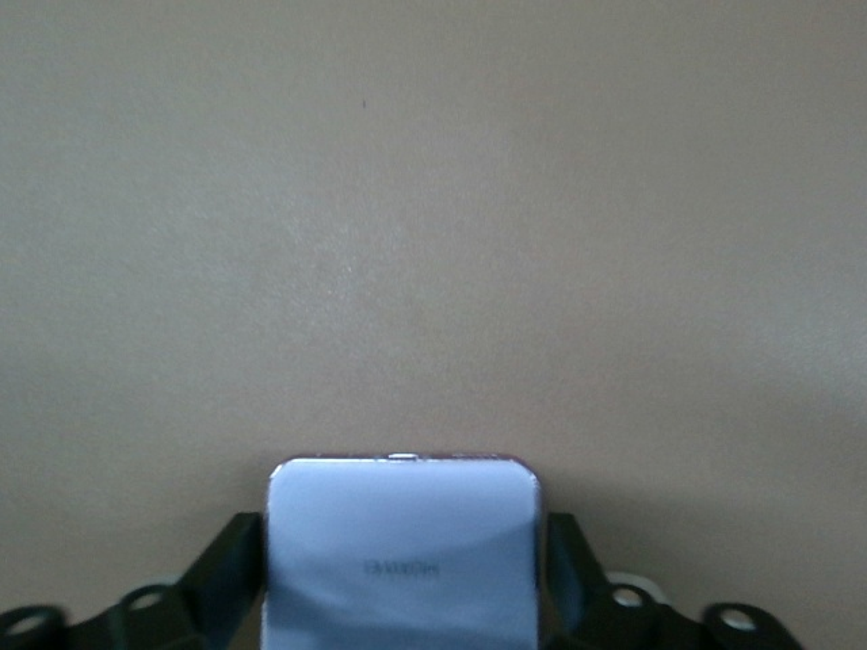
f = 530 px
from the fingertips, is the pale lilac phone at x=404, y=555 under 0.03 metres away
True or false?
False
